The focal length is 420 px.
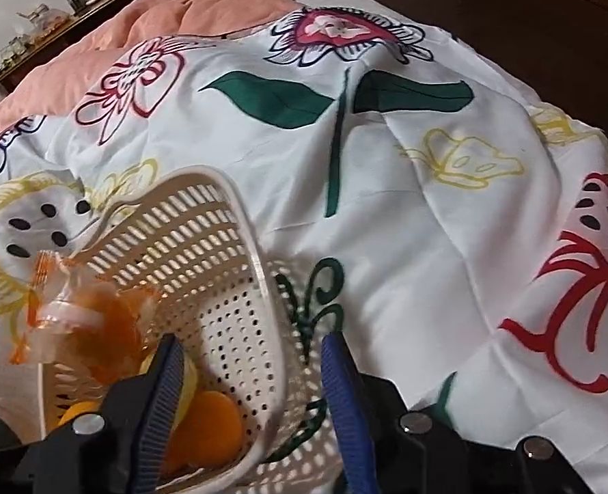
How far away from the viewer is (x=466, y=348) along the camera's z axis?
17.1cm

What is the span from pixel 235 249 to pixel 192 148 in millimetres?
148

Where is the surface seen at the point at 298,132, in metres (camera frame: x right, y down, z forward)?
(-0.003, -0.084, 0.302)

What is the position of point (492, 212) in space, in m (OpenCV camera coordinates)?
(0.109, -0.019, 0.225)

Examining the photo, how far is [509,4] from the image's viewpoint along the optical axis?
5.326ft

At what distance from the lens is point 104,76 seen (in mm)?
506

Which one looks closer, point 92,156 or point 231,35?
point 92,156

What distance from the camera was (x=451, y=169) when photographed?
0.266 meters

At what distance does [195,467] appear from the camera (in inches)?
7.75

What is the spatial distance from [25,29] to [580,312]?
3128mm

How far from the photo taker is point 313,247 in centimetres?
23.5

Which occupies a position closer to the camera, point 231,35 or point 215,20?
point 231,35

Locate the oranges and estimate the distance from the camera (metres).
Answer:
[211,424], 0.195 metres

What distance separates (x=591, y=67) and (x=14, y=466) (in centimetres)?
173.2

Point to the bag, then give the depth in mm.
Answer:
(78, 319), 211 mm

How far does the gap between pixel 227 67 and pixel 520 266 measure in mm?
335

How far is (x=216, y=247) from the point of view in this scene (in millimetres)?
251

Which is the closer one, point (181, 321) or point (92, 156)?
point (181, 321)

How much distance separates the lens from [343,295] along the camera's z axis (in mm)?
209
